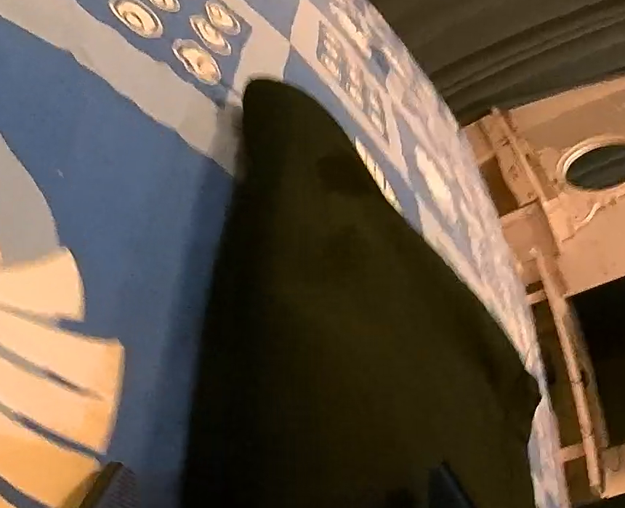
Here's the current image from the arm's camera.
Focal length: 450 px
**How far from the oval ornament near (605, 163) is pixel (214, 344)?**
approximately 135.2 inches

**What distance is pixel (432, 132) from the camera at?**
approximately 36.9 inches

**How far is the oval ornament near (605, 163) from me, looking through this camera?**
approximately 106.5 inches

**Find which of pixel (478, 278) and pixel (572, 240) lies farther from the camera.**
pixel (572, 240)

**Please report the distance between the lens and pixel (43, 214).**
approximately 5.0 inches

